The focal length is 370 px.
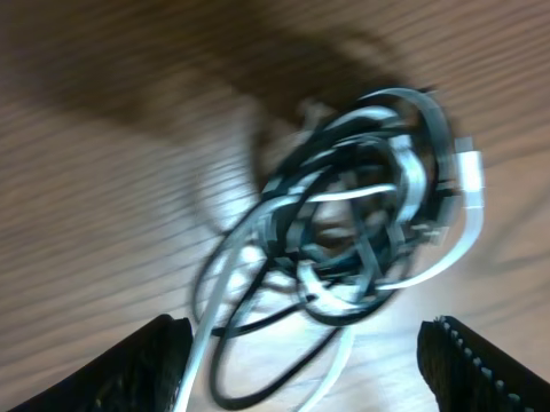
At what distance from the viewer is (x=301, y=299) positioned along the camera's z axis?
6.74 inches

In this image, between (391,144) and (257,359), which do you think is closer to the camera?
(391,144)

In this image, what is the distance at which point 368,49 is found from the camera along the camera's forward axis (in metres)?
0.15

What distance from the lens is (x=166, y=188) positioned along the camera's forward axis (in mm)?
162

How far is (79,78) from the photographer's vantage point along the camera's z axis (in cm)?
14.4

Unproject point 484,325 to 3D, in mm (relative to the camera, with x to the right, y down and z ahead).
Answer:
(127, 73, 214)

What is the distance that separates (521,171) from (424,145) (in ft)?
0.20

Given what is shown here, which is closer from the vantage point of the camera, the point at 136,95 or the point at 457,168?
the point at 136,95

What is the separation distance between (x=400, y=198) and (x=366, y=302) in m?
0.05

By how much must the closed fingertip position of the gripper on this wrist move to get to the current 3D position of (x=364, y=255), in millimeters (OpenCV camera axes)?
(33, -11, 70)

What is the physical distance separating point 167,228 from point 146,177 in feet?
0.08

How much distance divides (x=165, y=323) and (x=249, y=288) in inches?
3.54

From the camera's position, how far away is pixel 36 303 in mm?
174

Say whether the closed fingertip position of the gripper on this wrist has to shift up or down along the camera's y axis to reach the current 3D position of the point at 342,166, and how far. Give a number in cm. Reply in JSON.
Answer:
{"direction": "up", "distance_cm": 5.1}

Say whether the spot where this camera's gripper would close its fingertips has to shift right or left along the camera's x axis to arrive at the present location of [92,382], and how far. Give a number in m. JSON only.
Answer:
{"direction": "left", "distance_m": 0.038}

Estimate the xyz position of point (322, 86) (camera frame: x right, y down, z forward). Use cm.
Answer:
(2.0, -5.0, 15.5)

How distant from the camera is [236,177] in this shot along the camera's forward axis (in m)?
0.16

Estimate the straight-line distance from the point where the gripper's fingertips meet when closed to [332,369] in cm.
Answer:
13.2

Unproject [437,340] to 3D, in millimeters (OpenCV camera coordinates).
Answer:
(42, 35, 92)

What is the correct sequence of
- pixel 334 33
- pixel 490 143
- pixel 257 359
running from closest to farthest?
pixel 334 33 → pixel 490 143 → pixel 257 359

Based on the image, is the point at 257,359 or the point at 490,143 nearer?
the point at 490,143

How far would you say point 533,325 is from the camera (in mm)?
219

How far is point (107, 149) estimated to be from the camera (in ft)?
0.51

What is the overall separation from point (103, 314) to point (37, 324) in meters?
0.03

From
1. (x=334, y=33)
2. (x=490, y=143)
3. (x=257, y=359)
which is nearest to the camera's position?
(x=334, y=33)

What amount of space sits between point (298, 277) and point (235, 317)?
44 mm

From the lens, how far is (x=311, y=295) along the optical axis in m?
0.17
